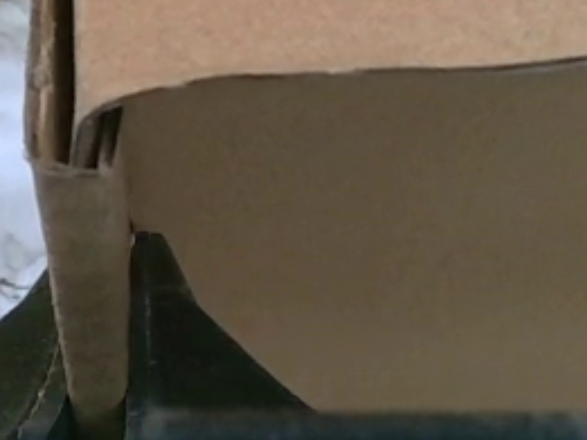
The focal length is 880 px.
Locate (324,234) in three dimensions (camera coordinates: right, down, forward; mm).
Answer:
(5, 2, 166)

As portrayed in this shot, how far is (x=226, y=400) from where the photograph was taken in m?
0.081

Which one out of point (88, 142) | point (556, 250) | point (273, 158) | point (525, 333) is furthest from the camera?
point (525, 333)

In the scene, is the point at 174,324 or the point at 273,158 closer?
the point at 174,324

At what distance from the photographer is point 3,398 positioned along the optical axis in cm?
7.9

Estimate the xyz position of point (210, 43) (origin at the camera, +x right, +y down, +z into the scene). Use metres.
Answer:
(-0.007, -0.015, 0.074)

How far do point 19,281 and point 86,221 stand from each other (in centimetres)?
17.2

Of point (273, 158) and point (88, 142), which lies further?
point (273, 158)

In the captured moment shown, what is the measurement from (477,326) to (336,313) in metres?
0.032

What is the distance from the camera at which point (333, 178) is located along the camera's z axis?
15.5cm

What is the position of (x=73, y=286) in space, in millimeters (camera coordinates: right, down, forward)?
(-20, 6, 81)

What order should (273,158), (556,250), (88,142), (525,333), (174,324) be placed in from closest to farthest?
(88,142) < (174,324) < (273,158) < (556,250) < (525,333)

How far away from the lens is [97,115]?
0.072m

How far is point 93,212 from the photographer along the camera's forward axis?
7.5 centimetres

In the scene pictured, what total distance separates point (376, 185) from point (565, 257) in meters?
0.046

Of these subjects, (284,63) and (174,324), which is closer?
(284,63)

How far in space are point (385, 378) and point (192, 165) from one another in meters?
0.084

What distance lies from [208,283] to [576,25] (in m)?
0.105

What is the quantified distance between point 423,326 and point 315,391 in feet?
0.103

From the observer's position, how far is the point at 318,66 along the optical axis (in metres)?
0.074

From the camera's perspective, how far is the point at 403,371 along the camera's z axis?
0.674 ft

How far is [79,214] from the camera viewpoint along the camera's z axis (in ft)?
0.244

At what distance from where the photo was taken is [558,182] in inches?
6.49
